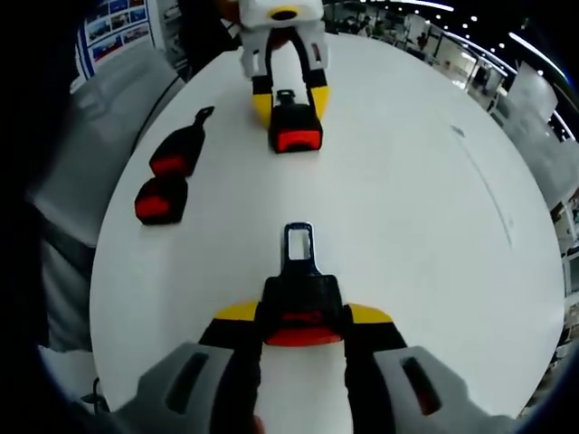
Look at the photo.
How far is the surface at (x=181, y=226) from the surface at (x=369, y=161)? 205 mm
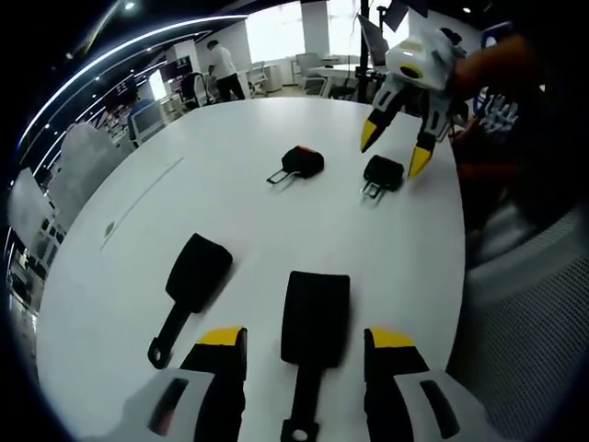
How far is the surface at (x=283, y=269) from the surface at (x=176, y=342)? 144 mm
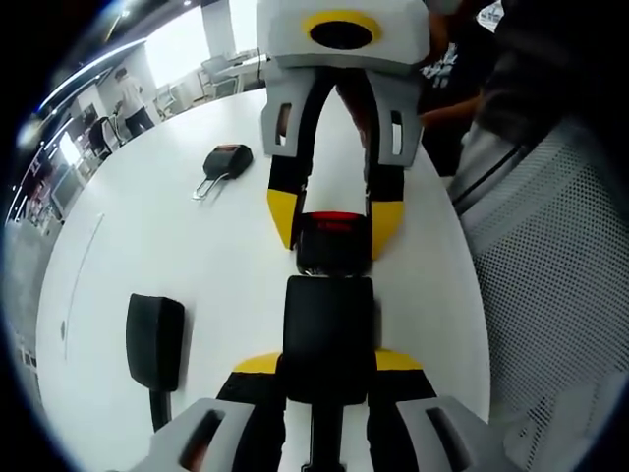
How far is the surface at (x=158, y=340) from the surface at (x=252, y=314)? 77 mm
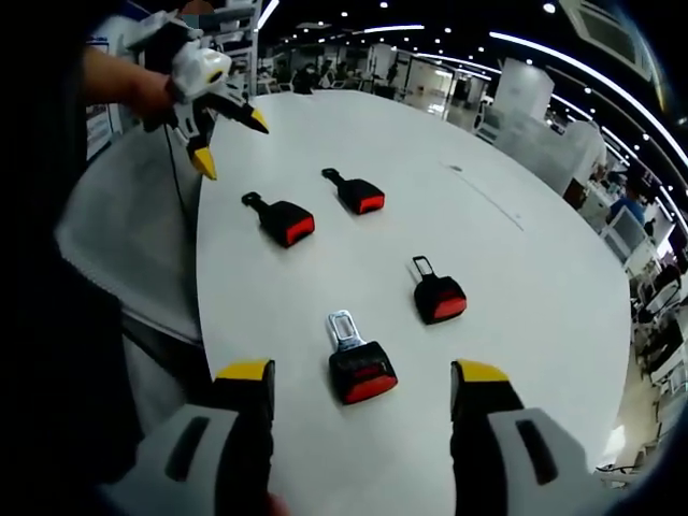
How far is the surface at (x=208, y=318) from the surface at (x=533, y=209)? 751 mm
